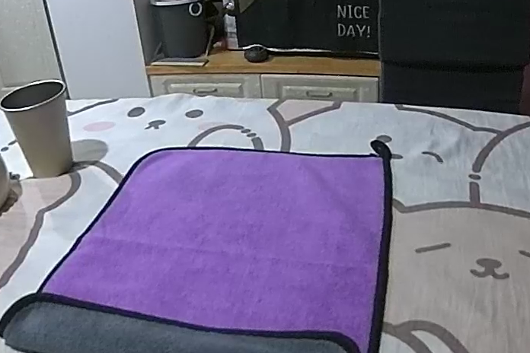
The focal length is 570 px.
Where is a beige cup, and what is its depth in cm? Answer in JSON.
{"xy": [34, 109], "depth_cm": 62.4}
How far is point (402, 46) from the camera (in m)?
1.216
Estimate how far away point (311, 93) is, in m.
2.236
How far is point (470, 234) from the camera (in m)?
0.500
